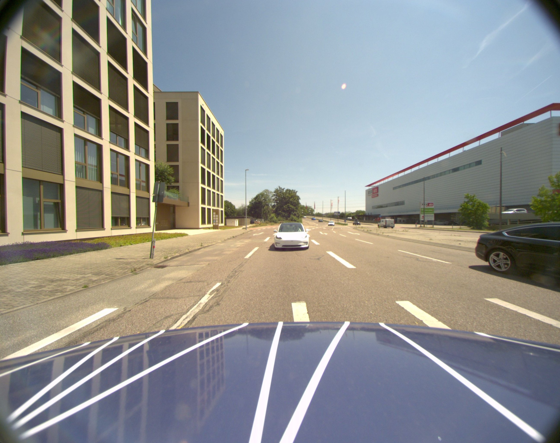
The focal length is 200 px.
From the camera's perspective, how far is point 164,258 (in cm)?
924

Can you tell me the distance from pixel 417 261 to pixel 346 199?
60696mm

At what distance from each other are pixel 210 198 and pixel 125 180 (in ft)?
56.2

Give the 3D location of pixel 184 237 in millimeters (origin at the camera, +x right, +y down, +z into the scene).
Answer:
(-9562, 1327, 19412)

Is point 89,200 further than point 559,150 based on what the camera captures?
No

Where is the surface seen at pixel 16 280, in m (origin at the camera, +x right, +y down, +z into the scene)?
(-7.97, 1.71, 5.92)

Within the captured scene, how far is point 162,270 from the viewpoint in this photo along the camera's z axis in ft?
25.2

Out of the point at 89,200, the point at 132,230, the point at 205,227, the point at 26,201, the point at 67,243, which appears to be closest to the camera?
the point at 26,201

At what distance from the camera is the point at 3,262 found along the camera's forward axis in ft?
23.0

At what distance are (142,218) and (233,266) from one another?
1750 cm

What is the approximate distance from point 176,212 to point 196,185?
5.73m

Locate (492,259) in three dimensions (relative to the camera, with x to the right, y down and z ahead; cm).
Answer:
(578, 96, 537)

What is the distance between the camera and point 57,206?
1257cm

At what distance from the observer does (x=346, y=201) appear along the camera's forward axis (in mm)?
65101

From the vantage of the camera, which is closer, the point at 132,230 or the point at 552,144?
the point at 132,230

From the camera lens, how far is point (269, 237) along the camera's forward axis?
64.7 feet

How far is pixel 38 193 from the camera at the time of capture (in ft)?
38.1

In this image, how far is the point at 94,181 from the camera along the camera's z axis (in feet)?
49.2

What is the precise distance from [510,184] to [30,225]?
95167mm

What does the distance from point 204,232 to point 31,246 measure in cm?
1700

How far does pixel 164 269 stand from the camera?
787 cm

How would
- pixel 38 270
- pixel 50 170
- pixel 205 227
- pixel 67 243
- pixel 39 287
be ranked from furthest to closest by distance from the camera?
pixel 205 227
pixel 67 243
pixel 50 170
pixel 38 270
pixel 39 287

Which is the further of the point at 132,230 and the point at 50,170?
the point at 132,230
